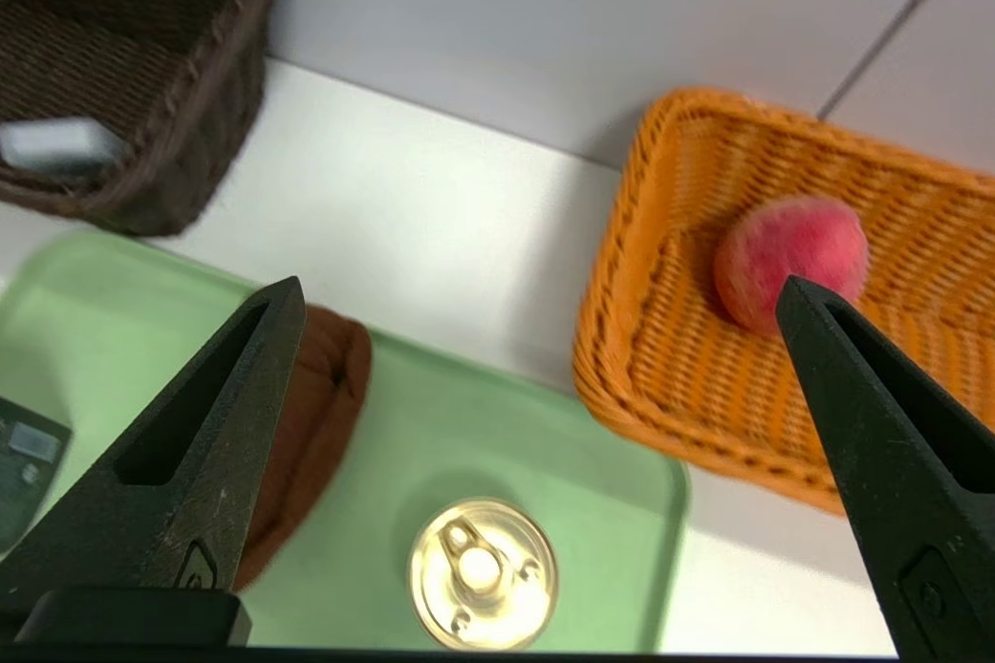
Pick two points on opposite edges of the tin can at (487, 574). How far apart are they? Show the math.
Actual span ~ 6.5 cm
Endpoints: (408, 574), (556, 574)
Span in pixels = 556 - 408 = 148 px
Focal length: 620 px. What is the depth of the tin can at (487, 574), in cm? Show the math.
Distance = focal length * actual span / span in pixels = 620 * 6.5 / 148 = 27.2 cm
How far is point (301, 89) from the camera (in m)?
0.423
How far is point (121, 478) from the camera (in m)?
0.074
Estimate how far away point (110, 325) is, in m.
0.342
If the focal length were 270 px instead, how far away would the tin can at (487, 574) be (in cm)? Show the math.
Distance = focal length * actual span / span in pixels = 270 * 6.5 / 148 = 11.9 cm
